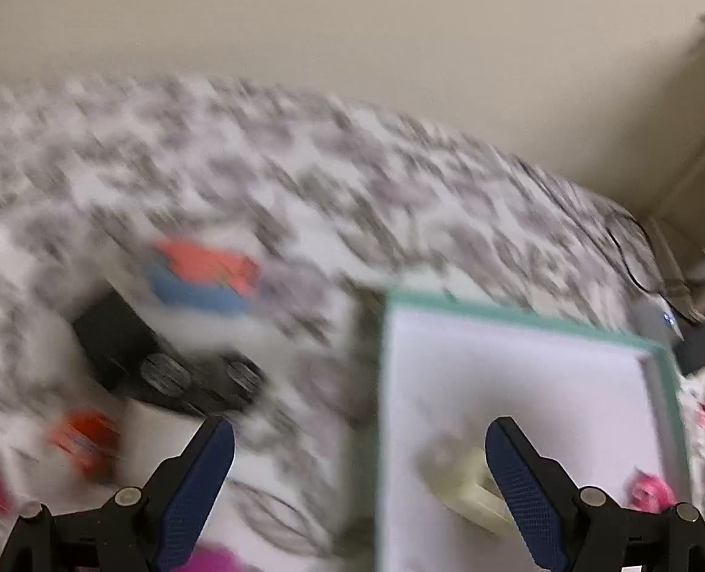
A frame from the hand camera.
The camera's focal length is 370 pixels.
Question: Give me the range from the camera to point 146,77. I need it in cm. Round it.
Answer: 39 centimeters.

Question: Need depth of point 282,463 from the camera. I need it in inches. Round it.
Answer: 7 inches.

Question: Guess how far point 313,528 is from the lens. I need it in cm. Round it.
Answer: 16 centimeters.

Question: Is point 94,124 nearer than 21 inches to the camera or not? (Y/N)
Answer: Y.

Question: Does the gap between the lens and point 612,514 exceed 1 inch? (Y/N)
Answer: Y.

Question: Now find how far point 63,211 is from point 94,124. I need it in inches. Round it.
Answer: 6 inches.

